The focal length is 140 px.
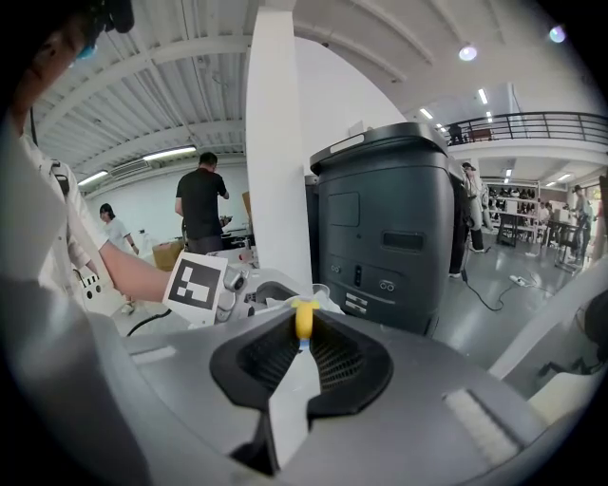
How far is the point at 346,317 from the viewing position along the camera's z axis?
86 millimetres

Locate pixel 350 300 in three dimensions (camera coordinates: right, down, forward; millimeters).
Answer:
(184, 268, 561)

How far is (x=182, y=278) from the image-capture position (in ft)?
0.42

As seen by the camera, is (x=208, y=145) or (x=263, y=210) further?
(x=208, y=145)

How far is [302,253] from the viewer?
26.30 inches

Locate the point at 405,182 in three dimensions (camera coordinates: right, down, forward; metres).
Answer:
(0.277, -0.153, 0.342)

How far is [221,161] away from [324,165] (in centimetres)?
371.7

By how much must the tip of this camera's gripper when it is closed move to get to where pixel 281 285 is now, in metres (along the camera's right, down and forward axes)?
(-0.031, 0.021, 0.104)

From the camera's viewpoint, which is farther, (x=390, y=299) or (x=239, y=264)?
(x=239, y=264)

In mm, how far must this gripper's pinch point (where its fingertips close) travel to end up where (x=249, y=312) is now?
111

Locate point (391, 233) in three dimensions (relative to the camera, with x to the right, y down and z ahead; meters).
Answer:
(0.257, -0.012, 0.394)

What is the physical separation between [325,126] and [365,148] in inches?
62.60

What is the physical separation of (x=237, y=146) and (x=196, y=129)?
1039mm

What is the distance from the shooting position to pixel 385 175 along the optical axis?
1.236 ft

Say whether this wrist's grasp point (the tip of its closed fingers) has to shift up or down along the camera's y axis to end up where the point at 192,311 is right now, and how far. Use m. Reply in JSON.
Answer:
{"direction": "down", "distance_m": 0.029}

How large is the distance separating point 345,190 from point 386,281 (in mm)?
348

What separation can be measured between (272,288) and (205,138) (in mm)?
3637

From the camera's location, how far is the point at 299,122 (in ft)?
1.80

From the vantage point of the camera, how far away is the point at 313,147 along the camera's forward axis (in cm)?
151.4

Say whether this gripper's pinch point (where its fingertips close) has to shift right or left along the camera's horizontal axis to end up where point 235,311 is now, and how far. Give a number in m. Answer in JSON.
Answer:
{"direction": "left", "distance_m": 0.087}

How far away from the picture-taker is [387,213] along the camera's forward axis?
1.296 feet

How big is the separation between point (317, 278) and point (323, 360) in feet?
2.25

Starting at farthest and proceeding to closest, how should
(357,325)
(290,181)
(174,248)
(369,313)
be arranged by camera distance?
1. (174,248)
2. (290,181)
3. (369,313)
4. (357,325)

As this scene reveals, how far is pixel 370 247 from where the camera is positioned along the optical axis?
45.3cm

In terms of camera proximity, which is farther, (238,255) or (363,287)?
(238,255)

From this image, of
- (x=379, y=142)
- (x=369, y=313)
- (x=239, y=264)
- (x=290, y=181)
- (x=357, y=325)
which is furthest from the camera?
(x=239, y=264)

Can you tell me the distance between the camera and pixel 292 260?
2.141 ft
